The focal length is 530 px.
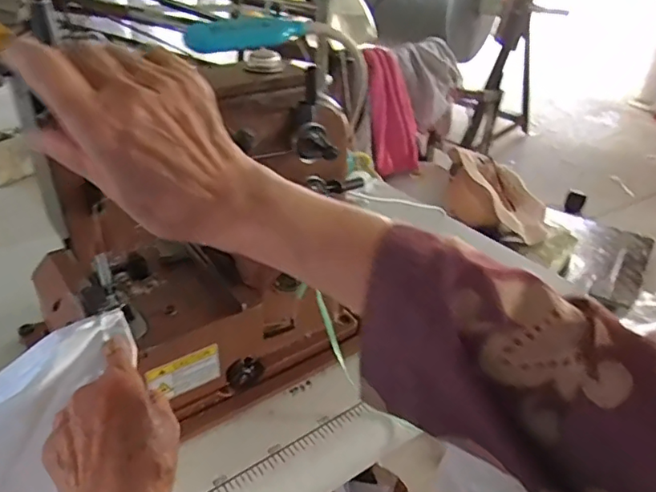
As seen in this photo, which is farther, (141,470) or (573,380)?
(141,470)

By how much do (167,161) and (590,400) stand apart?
241 mm

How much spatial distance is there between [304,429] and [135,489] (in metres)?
0.197

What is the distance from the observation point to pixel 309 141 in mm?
433

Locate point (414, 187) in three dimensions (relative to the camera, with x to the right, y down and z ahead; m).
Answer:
(0.206, -0.141, 1.272)

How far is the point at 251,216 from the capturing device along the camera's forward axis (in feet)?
0.966

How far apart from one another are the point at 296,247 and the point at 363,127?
0.949m

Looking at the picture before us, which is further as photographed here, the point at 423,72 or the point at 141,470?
the point at 423,72

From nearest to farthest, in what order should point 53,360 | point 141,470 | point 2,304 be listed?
point 141,470, point 53,360, point 2,304

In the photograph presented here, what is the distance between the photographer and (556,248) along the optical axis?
1319 mm

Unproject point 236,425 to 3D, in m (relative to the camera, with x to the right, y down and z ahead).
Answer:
(-0.080, 0.158, 0.470)

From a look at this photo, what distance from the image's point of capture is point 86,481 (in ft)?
0.987

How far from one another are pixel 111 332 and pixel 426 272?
0.272 meters

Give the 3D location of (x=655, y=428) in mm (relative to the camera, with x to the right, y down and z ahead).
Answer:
(143, 80, 232)

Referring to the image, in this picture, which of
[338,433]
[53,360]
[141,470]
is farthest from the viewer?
[338,433]

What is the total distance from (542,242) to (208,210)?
1146 mm

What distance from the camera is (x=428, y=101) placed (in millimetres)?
1282

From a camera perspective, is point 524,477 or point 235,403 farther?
point 235,403

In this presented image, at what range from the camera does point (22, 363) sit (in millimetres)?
432

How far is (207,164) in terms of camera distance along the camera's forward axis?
0.291m

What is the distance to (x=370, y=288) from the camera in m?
0.296

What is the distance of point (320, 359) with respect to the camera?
53.8 cm

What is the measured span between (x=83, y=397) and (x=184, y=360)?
0.118 metres
